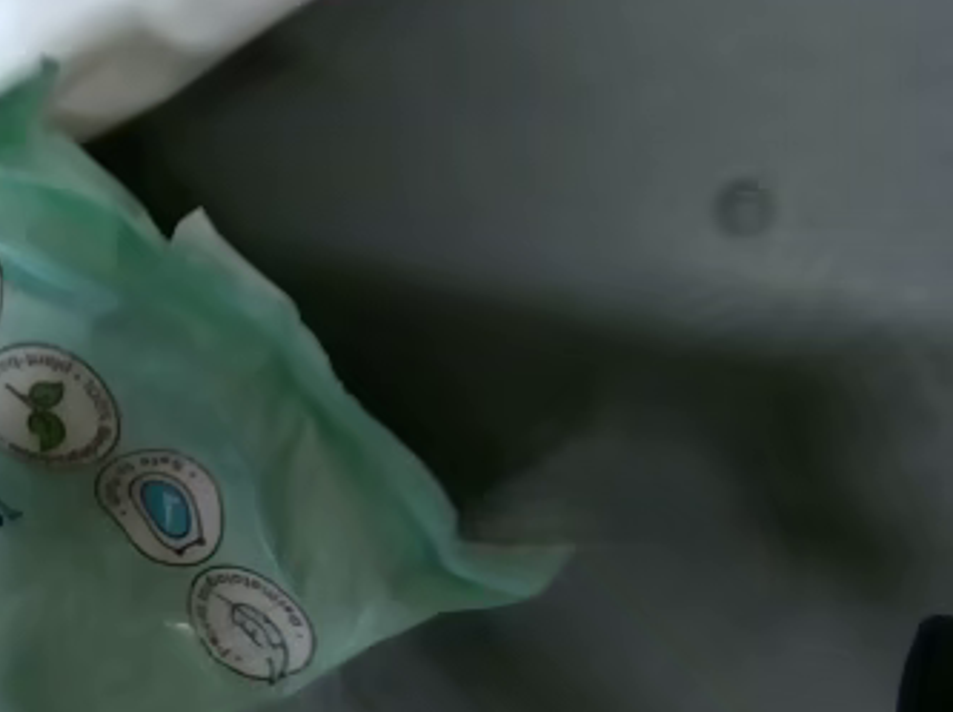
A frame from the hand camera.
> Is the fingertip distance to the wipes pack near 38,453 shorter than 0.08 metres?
yes
